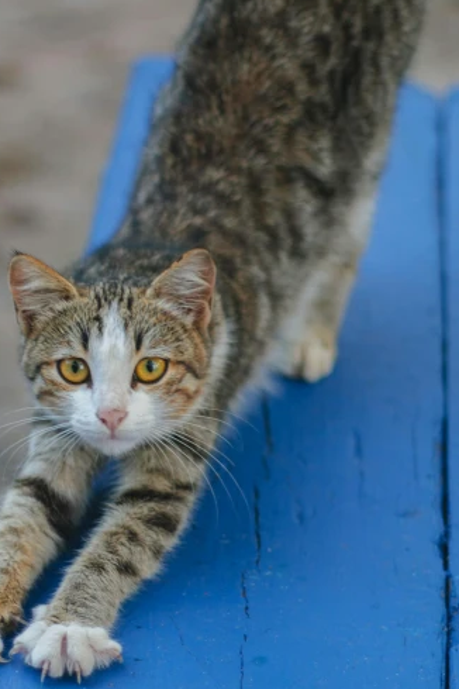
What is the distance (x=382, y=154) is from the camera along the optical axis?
107 inches

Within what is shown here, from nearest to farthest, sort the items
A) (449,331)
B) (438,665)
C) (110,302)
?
(438,665), (110,302), (449,331)

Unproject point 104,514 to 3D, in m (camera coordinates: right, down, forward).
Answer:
(-0.20, 0.28, 2.02)

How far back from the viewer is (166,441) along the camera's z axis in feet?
6.75

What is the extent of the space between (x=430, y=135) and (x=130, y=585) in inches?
67.2

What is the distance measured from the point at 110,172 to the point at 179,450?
1.17 meters

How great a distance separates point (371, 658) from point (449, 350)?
0.88m

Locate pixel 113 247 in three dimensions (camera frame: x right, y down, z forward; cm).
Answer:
(-21, -18, 230)

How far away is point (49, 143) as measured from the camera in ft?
14.5

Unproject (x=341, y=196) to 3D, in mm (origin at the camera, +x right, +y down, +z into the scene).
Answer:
(234, -309, 2600)

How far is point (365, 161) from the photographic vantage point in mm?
2647

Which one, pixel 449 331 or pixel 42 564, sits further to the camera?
pixel 449 331

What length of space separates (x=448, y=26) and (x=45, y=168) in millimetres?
1797

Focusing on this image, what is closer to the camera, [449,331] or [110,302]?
[110,302]

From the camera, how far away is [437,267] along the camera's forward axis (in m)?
2.68

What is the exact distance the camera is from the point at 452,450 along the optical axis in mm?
2152

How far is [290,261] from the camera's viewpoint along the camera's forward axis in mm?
2541

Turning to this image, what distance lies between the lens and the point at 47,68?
190 inches

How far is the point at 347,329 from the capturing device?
8.54ft

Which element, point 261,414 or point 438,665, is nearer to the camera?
point 438,665

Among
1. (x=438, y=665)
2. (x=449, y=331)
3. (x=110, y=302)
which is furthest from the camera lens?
(x=449, y=331)

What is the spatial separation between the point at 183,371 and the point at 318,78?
30.5 inches

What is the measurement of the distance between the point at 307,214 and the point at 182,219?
1.01 ft
